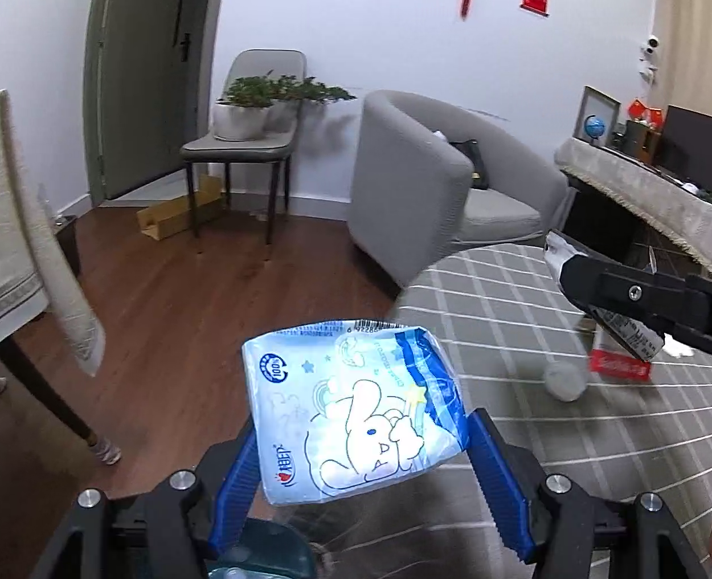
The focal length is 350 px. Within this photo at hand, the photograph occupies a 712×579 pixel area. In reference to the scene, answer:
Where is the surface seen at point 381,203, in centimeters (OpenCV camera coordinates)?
(8.1, -27.8, 110.2)

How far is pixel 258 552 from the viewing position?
39.7 centimetres

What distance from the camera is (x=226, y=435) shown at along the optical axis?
68.6 centimetres

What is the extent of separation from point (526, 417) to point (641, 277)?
12.1 cm

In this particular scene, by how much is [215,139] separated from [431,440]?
142.1 centimetres

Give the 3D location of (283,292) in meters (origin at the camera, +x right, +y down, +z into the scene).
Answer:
(-0.244, 0.009, 1.161)

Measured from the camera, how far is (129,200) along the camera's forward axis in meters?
1.791

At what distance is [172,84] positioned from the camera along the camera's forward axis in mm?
1944

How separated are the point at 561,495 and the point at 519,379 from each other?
16.0cm

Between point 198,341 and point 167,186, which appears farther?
point 167,186

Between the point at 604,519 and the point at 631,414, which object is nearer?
the point at 604,519

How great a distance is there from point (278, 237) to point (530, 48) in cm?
149.3

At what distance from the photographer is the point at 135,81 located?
1.633m

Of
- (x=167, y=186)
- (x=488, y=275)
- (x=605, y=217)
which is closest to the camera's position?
(x=488, y=275)

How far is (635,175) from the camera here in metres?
0.947

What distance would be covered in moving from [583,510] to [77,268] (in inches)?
62.82

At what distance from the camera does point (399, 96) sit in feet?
4.014

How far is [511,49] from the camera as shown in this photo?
1.219 m

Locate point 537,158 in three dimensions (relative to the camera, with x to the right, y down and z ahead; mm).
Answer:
(709, -538, 1189)

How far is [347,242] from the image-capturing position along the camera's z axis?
1.545m

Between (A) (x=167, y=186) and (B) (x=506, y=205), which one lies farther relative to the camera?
(A) (x=167, y=186)

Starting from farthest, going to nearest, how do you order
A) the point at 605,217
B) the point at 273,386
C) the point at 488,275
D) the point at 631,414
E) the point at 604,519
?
the point at 605,217 > the point at 488,275 > the point at 631,414 > the point at 273,386 > the point at 604,519

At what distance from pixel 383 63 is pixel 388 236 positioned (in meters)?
0.874
